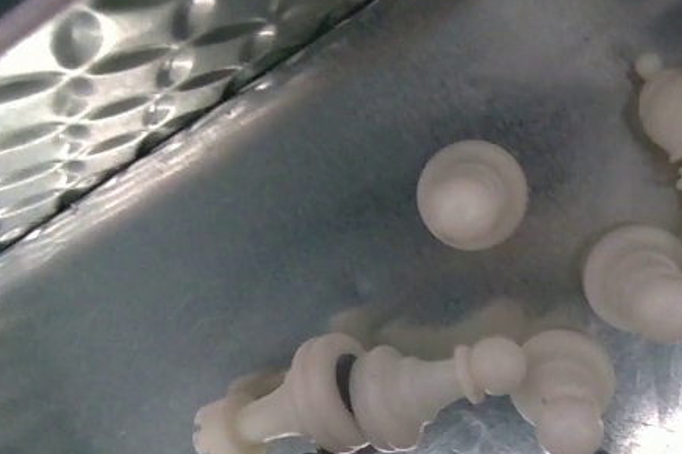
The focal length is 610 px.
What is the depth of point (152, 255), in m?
0.103
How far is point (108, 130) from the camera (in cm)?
8.2
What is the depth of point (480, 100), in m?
0.093
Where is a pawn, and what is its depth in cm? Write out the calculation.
Location: (401, 393)
Opposite edges: (352, 401), (515, 388)
Apparent size = √((515 − 352)² + (401 − 388)²) = 164 px
Real size ≈ 2.4 cm
Depth = focal length × real size ÷ apparent size = 610 × 2.4 ÷ 164 = 8.9 cm
